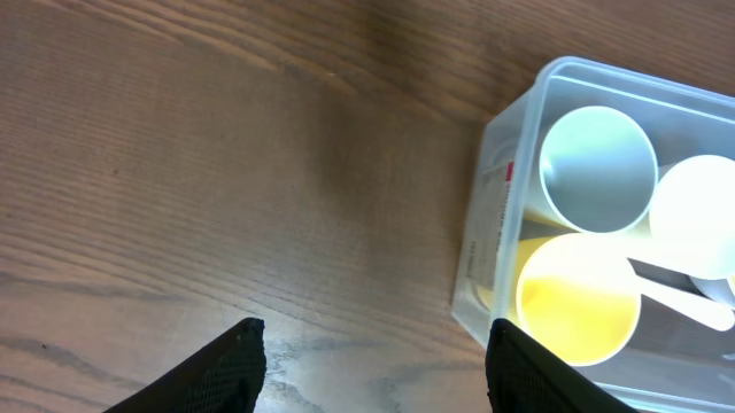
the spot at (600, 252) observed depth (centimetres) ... 21.6
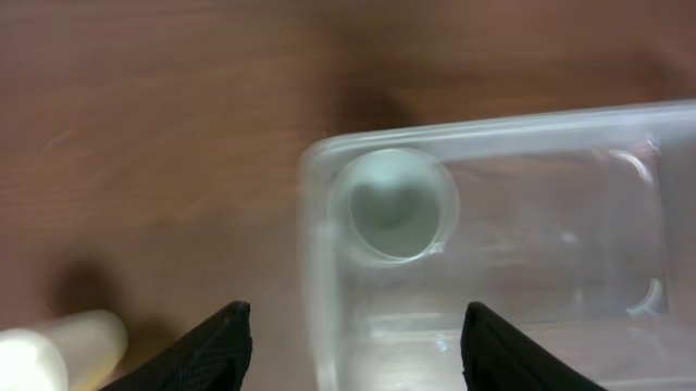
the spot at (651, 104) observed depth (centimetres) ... 31.7
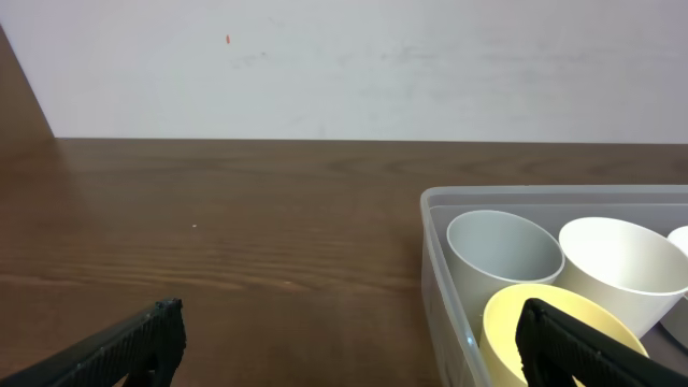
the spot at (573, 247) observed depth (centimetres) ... 25.3
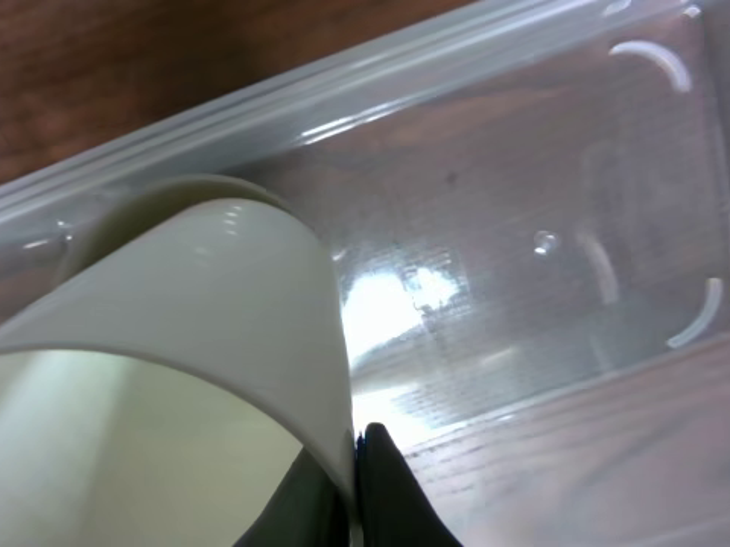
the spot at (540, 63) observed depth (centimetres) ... 20.7
